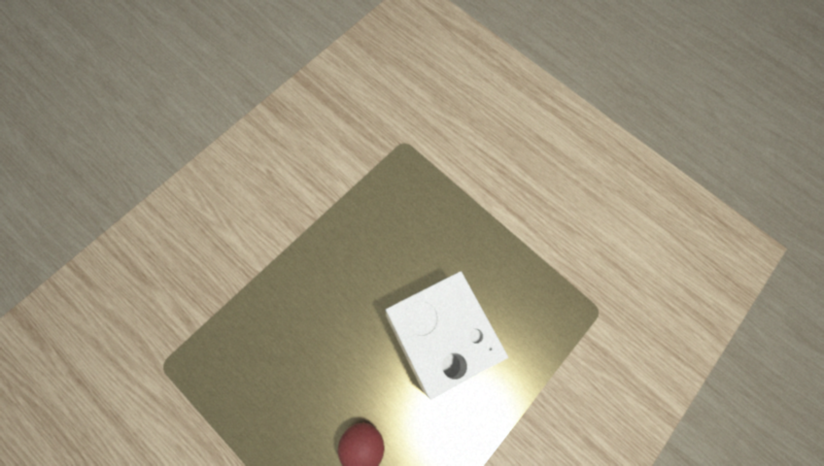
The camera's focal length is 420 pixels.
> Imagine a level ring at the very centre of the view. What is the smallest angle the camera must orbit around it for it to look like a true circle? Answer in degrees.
17°
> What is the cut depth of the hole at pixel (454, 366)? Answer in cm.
4.9 cm
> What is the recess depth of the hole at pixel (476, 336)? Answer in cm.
1.2 cm
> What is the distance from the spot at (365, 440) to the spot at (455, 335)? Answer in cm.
14.8 cm
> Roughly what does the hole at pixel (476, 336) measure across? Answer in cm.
1.7 cm
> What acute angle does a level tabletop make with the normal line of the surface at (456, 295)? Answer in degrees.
90°
